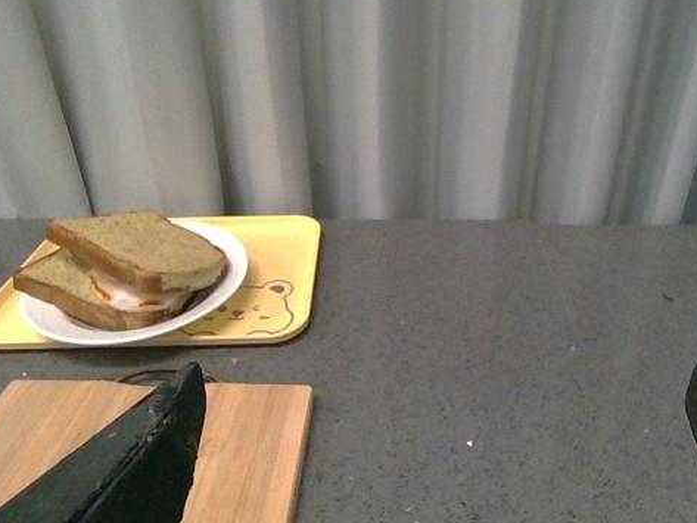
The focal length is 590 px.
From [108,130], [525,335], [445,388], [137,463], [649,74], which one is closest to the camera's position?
[137,463]

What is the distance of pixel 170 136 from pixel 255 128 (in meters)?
0.098

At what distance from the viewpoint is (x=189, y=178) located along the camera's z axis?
722 millimetres

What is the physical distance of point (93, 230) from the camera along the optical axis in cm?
54.5

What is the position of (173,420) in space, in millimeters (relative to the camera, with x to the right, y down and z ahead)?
(-25, 23, 88)

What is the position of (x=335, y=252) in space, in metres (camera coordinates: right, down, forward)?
(-0.014, -0.010, 0.670)

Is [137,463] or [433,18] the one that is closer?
[137,463]

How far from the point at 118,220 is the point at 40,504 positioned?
21.25 inches

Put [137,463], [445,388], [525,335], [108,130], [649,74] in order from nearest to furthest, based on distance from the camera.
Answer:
1. [137,463]
2. [445,388]
3. [525,335]
4. [649,74]
5. [108,130]

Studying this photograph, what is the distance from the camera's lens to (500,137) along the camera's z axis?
67.5 centimetres

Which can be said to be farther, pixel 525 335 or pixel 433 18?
pixel 433 18

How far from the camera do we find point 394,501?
38.7cm

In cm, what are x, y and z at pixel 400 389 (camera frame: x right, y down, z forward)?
(4.2, 10.3, 47.5)

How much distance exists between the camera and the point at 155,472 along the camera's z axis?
8.4cm

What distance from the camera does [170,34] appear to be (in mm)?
633

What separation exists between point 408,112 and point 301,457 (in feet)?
1.448

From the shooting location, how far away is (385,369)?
497 mm

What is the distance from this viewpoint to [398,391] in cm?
47.4

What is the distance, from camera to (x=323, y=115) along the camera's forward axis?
28.21 inches

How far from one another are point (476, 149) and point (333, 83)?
0.614ft

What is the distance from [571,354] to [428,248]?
22.2 centimetres

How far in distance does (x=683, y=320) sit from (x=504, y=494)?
27.7cm

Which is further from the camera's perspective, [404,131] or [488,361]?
[404,131]
